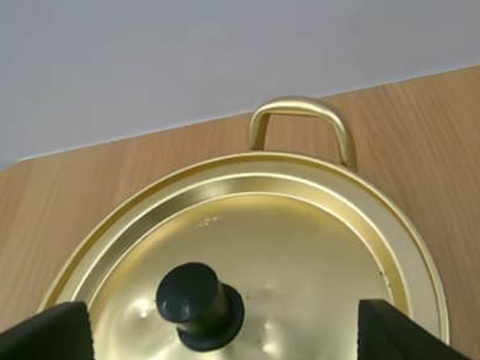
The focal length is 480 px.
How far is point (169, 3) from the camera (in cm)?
28.9
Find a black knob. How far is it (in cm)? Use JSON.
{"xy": [206, 309], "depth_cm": 15.9}
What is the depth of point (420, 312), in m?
0.167
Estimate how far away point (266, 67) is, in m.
0.332
